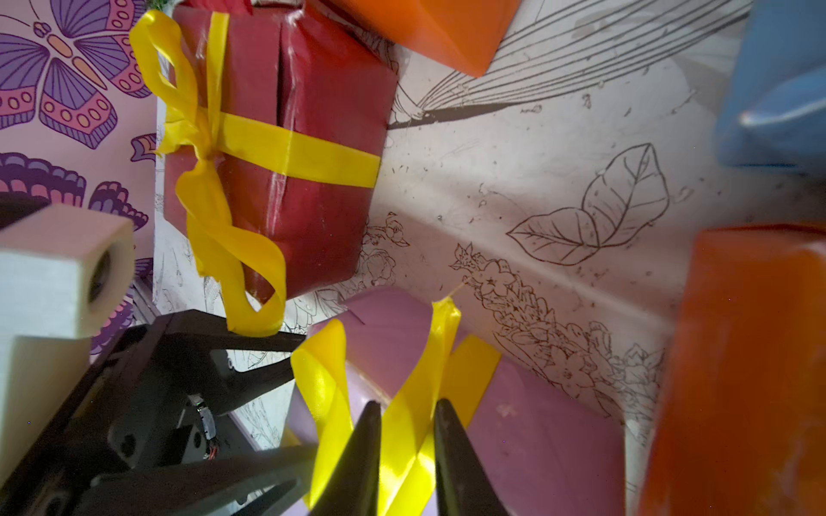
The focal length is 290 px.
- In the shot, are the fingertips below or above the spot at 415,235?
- below
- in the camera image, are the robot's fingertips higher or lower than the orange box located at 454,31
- lower
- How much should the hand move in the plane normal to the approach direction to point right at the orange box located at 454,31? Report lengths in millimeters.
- right 19 mm; up 111 mm
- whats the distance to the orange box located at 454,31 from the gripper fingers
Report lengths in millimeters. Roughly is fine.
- approx. 138 mm
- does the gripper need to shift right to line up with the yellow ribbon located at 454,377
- yep
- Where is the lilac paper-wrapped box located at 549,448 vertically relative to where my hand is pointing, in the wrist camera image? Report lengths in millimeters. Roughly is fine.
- down 19 mm
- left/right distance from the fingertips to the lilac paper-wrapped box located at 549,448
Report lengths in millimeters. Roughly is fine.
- right 52 mm
